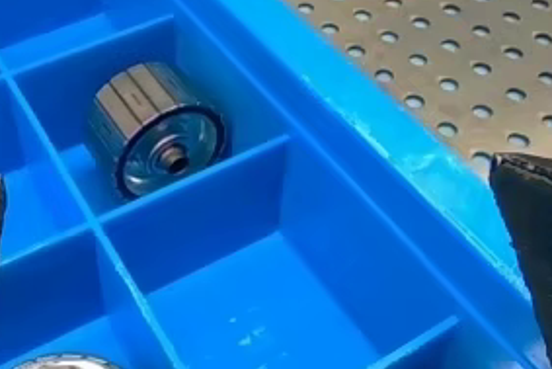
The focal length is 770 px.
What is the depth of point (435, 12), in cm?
29.1
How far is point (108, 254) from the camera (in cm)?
16.3
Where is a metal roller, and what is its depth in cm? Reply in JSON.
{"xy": [155, 133], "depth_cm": 19.7}
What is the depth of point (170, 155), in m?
0.203
